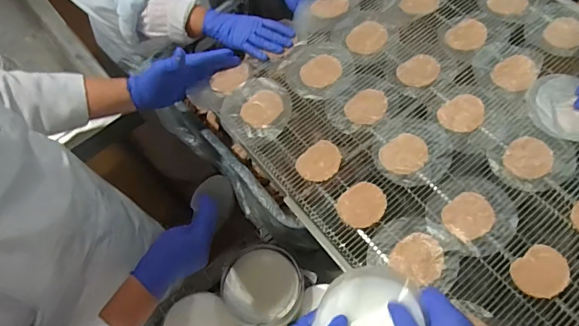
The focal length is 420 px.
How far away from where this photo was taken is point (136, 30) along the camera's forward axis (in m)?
0.827

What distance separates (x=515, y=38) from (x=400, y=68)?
8.14 inches

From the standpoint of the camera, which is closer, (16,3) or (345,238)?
(345,238)

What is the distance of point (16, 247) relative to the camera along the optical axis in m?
0.469

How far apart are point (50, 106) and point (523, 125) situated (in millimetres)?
766

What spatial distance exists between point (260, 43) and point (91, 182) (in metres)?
0.370

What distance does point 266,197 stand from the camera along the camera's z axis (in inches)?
31.21

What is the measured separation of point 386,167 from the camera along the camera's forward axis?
0.636 metres

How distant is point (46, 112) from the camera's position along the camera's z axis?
2.378ft

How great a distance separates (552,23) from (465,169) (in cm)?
33.3

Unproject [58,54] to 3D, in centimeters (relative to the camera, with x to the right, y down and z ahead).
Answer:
(-56.9, -26.8, 109.2)

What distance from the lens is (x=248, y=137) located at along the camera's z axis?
2.307 ft

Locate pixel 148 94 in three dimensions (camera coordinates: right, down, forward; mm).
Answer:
(-254, -124, 784)

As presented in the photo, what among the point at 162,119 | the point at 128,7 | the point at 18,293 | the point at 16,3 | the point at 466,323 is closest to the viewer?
the point at 466,323

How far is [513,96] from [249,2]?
0.630 meters

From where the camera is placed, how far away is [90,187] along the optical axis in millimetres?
659

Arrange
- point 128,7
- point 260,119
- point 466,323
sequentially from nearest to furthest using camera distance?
1. point 466,323
2. point 260,119
3. point 128,7

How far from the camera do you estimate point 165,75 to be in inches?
29.39

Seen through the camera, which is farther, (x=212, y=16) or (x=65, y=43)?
(x=65, y=43)

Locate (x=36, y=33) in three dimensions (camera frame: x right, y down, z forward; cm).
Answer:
(-61.2, -31.6, 107.9)

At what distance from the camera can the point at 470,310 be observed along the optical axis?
0.523m

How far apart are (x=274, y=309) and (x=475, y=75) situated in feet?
1.763

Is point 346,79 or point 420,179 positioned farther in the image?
point 346,79
